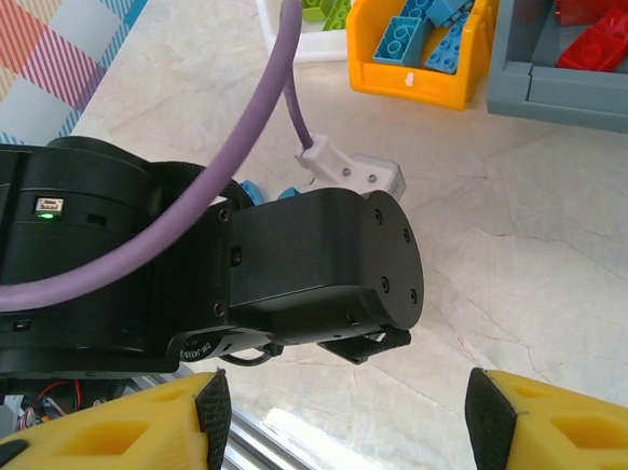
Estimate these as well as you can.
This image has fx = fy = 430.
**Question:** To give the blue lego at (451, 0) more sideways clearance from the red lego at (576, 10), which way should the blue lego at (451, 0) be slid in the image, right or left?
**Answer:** left

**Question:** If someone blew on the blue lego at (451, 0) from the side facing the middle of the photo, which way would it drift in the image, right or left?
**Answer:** right

